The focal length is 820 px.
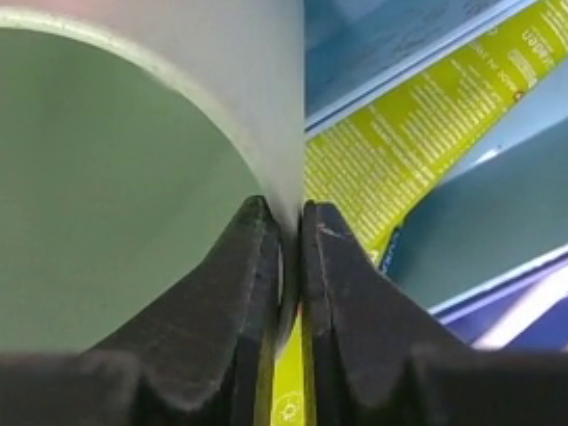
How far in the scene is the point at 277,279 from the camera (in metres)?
0.123

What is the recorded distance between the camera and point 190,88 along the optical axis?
12.1 cm

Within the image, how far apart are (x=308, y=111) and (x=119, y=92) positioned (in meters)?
0.054

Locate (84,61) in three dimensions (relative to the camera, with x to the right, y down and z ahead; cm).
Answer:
(-5.2, -4.0, 21.2)

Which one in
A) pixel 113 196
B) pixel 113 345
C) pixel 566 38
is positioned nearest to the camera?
pixel 113 345

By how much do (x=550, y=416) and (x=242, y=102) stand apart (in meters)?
0.103

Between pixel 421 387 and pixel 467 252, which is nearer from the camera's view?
pixel 421 387

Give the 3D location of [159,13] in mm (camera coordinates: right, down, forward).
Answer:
(-21, -34, 138)

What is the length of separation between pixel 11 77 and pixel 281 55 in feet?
0.203

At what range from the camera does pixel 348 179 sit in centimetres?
24.5

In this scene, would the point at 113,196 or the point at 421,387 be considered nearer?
the point at 421,387

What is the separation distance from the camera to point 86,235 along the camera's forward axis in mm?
198

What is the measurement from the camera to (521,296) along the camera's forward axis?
0.925 feet

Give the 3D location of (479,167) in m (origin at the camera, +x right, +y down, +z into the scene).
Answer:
(0.073, -0.017, 0.305)

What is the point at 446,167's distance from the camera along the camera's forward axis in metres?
0.241

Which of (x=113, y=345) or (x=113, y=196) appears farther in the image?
(x=113, y=196)

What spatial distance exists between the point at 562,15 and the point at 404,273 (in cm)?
10.5

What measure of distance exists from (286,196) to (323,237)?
0.015 meters

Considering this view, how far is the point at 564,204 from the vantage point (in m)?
0.253

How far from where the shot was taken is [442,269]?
273mm

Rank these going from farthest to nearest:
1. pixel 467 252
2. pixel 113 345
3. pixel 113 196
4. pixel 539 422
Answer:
pixel 467 252 → pixel 113 196 → pixel 113 345 → pixel 539 422

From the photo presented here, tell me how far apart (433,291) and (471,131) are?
58 mm

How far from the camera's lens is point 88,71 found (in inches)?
8.42
